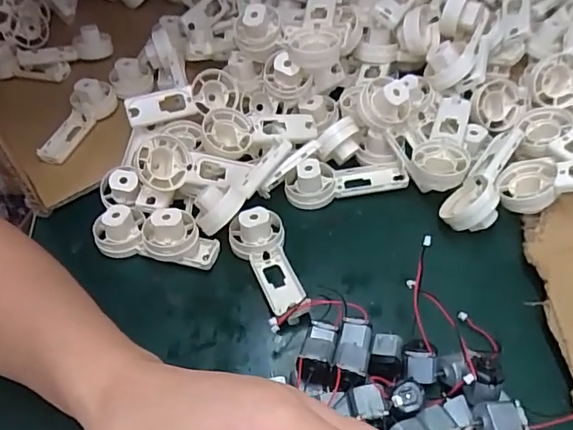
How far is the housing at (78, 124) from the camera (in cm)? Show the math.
Edge pixels: (104, 81), (55, 165)
Real size ~ 8.4 cm
Size in the image = sqrt((104 - 55)**2 + (165 - 81)**2) = 97 px
Focal length ~ 520 px
Distance from the camera = focal length * real size / size in the image = 520 * 8.4 / 97 = 45.0 cm
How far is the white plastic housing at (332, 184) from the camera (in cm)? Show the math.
Edge pixels: (286, 198), (404, 169)
Real size ~ 9.3 cm
Size in the image = sqrt((404 - 286)**2 + (198 - 169)**2) = 122 px
Distance from the camera = focal length * real size / size in the image = 520 * 9.3 / 122 = 39.6 cm
